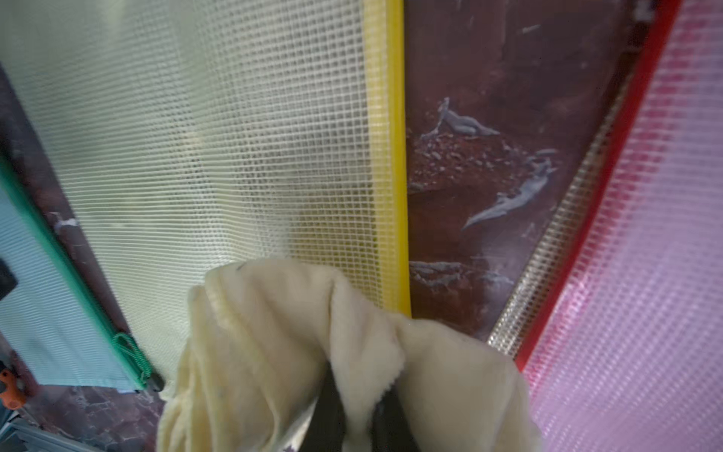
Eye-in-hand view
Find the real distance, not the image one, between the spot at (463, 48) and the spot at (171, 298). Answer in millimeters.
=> Just about 226 millimeters.
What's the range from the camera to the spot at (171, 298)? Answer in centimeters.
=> 18.5 centimeters or so.
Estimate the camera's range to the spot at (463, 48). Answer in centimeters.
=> It's 9.1 centimeters away.
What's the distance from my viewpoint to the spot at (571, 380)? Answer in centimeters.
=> The camera is 11.8 centimeters from the spot at (571, 380).
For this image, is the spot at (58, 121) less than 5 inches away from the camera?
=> no
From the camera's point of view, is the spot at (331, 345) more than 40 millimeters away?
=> yes
